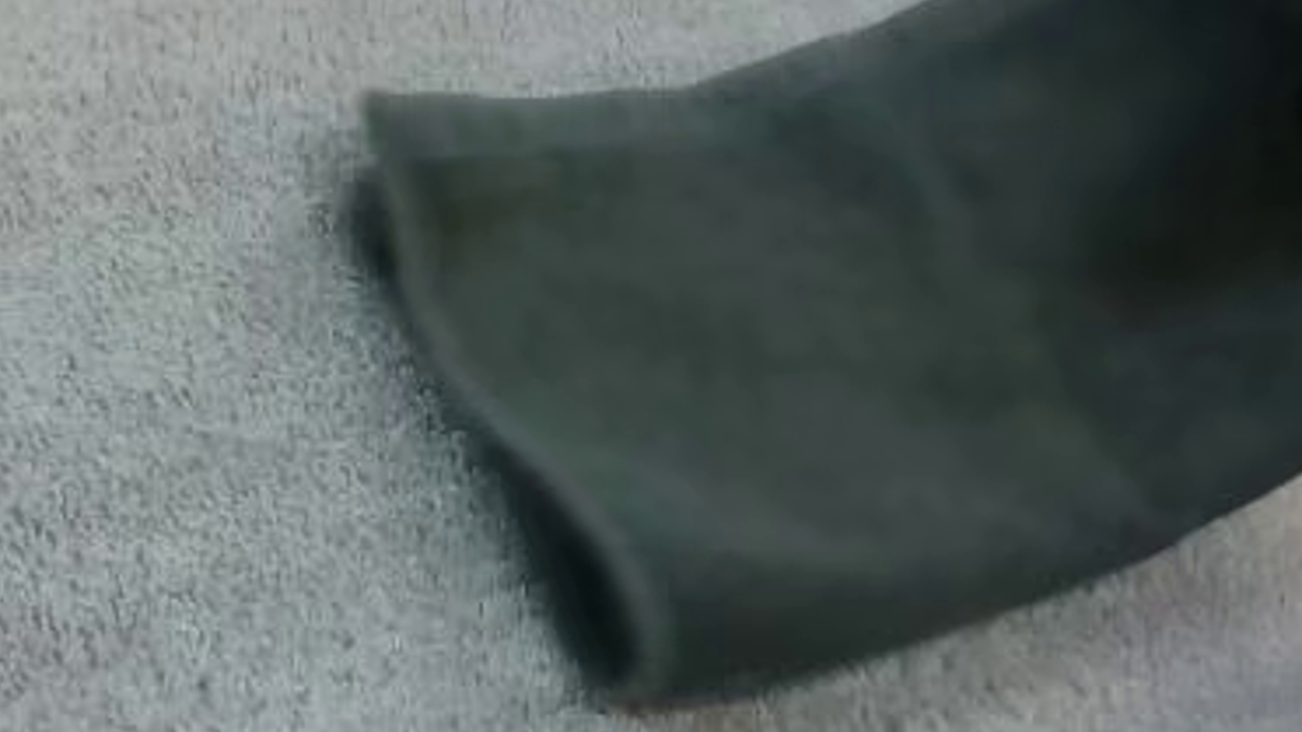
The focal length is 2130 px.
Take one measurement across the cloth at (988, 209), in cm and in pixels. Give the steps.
True span ~ 12.9 cm
Edge pixels: (924, 7), (1103, 568)
Span in pixels = sqrt((1103 - 924)**2 + (568 - 7)**2) = 589 px
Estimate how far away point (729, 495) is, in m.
0.381
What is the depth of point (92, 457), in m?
0.324
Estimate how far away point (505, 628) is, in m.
0.347
